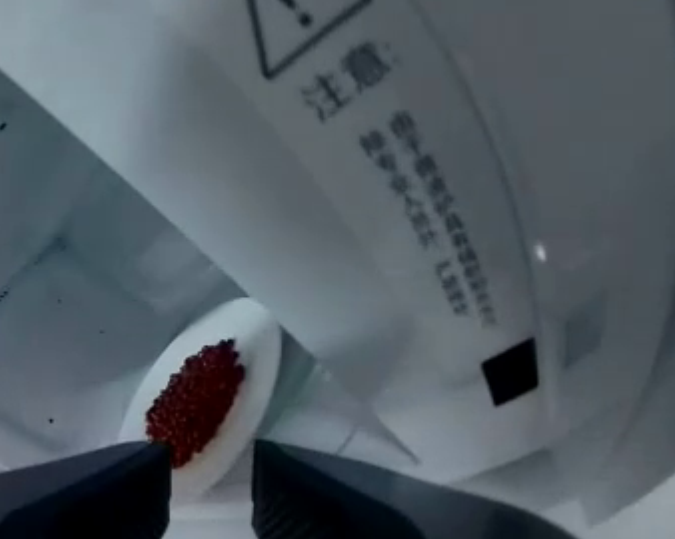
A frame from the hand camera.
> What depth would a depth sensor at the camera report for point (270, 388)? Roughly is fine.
Approximately 15 centimetres.
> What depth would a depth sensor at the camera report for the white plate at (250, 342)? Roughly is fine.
Approximately 18 centimetres.
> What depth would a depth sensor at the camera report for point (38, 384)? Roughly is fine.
Approximately 17 centimetres.
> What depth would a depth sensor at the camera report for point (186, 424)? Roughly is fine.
Approximately 15 centimetres.
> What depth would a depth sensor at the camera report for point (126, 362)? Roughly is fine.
Approximately 26 centimetres.
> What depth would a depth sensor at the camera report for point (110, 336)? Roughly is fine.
Approximately 26 centimetres.
